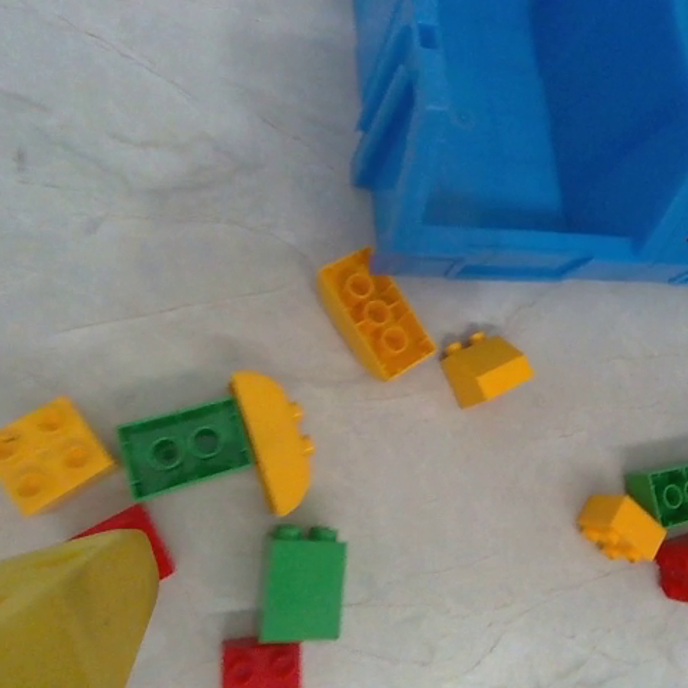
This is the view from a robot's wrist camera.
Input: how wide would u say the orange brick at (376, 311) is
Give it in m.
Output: Around 0.036 metres across.
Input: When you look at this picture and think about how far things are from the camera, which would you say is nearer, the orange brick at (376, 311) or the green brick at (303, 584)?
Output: The green brick is closer to the camera.
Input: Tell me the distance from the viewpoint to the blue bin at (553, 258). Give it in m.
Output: Maybe 0.293 metres.
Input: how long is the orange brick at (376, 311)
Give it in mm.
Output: It measures roughly 63 millimetres.
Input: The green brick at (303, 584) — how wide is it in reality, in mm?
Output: About 34 millimetres across.
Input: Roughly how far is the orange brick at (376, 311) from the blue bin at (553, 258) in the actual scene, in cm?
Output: ~9.6 centimetres
